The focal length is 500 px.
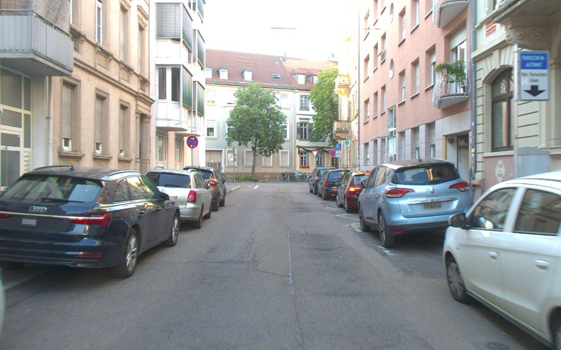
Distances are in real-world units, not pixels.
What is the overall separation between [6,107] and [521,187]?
11063mm

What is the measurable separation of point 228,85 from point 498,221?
201ft

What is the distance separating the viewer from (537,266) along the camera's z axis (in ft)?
13.1

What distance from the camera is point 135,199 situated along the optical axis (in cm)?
765

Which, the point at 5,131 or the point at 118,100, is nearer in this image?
the point at 5,131

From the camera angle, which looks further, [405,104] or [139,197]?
[405,104]

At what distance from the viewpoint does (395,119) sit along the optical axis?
25321 millimetres

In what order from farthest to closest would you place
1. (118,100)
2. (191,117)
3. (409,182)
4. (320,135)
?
1. (320,135)
2. (191,117)
3. (118,100)
4. (409,182)

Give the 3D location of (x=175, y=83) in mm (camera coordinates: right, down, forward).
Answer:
(-5728, -4777, 27073)

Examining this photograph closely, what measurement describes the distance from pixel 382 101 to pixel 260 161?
39601mm

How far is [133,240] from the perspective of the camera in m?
7.11

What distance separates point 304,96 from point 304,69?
585 centimetres

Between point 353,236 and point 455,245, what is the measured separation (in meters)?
5.40

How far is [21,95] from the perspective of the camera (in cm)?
1241

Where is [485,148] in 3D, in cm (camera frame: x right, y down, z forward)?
(595, -73, 1435)

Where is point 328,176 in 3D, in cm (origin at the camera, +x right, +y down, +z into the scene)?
(244, 7, 2490)

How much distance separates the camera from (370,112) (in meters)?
31.6

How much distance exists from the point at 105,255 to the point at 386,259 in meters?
4.51

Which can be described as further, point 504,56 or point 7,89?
point 504,56

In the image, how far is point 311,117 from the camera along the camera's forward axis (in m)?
69.7

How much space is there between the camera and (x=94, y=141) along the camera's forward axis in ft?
52.8

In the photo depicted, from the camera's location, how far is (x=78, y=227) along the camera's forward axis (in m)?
6.23

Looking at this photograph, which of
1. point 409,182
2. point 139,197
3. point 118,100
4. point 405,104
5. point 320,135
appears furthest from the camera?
point 320,135
